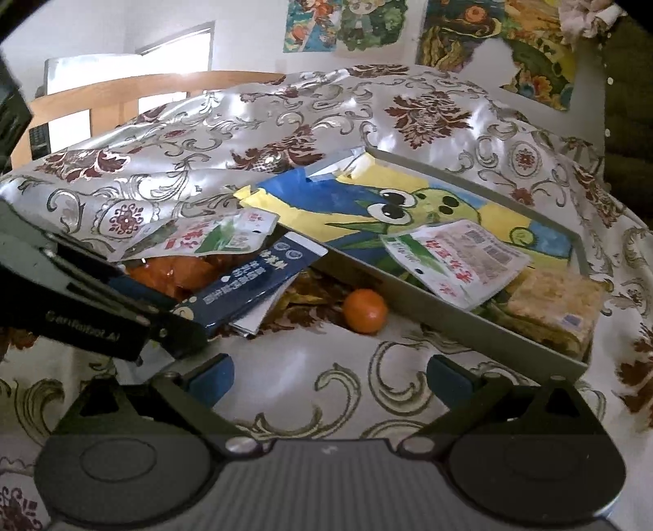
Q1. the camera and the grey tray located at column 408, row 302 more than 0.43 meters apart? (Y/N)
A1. N

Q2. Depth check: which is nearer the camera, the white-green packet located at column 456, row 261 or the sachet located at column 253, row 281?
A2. The sachet

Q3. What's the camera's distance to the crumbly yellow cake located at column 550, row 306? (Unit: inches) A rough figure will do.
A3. 7 inches

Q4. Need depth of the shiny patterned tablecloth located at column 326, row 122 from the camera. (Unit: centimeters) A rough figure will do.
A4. 50 centimeters

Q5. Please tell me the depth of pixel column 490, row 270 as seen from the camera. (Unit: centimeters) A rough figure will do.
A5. 26 centimeters

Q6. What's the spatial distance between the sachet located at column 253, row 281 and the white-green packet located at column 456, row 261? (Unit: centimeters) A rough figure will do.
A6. 18 centimeters

